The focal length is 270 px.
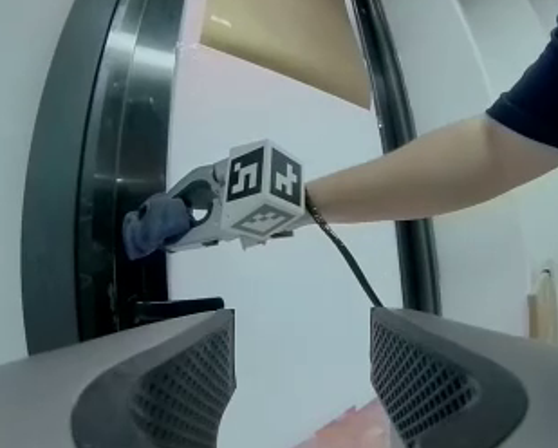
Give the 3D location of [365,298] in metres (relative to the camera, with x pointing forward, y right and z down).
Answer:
(0.664, 0.216, 0.193)

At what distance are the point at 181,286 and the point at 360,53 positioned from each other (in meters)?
0.819

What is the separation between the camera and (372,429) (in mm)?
664

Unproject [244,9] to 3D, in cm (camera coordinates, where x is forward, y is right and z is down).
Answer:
(49.8, -8.4, -47.4)

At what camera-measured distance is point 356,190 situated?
299 millimetres

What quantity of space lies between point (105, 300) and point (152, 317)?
6.3 cm

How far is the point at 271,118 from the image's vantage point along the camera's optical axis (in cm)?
53.8

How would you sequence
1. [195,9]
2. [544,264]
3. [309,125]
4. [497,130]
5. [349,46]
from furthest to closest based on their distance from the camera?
[544,264] → [349,46] → [309,125] → [195,9] → [497,130]

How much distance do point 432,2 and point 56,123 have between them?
1.099 m

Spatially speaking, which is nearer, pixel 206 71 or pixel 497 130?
pixel 497 130

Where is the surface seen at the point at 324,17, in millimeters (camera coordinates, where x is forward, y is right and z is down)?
(649, 126, -598)

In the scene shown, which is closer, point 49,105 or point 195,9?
point 49,105

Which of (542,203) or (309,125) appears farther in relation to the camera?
(542,203)

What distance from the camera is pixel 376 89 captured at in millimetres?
778

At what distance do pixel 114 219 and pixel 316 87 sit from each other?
53.5 cm

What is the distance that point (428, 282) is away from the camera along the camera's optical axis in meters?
0.745

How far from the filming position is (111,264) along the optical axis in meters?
0.325

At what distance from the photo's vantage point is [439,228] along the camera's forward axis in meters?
0.757

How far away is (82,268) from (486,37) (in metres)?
1.532

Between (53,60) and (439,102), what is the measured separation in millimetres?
942

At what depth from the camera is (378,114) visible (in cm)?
77.0

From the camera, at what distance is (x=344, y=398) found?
60.3 cm

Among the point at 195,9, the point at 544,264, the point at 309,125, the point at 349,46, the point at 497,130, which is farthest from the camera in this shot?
the point at 544,264
